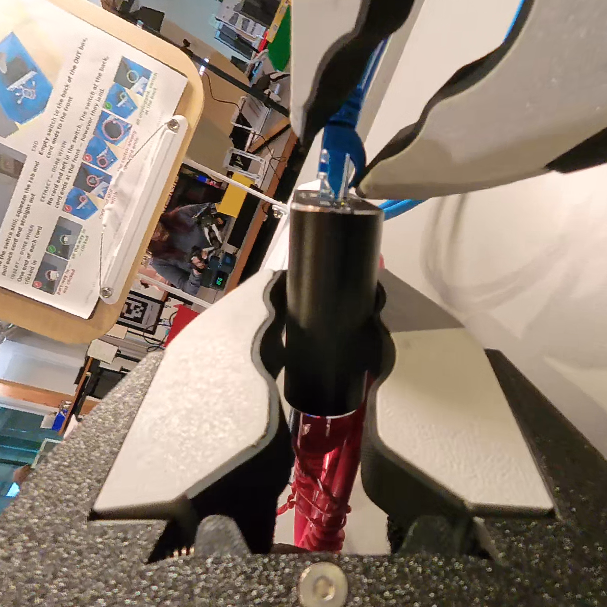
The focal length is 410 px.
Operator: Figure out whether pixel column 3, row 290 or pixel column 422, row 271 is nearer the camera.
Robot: Pixel column 422, row 271.
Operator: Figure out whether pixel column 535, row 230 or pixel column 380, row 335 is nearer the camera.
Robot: Pixel column 380, row 335.
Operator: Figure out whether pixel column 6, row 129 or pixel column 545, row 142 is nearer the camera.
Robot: Pixel column 545, row 142.
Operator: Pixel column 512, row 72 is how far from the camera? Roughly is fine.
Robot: 7 cm.
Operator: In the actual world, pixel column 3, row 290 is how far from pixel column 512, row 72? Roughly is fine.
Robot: 53 cm.
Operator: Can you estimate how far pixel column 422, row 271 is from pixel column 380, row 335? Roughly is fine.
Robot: 15 cm.
